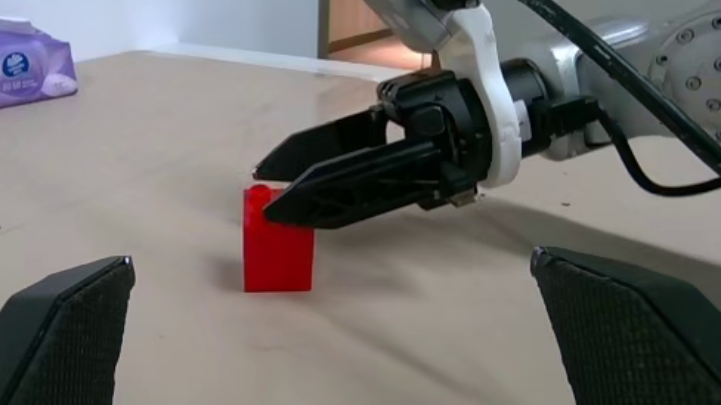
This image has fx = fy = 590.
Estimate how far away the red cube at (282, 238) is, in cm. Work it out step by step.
Actual span ≈ 3.2 cm
Endpoints: (243, 238), (315, 238)
Span in the image = 315 − 243 = 72 px
Depth = focal length × actual span ÷ span in the image = 590 × 3.2 ÷ 72 = 26.2 cm
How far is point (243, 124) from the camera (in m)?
0.521
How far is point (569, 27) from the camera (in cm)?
20.7
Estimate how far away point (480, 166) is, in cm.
25.6
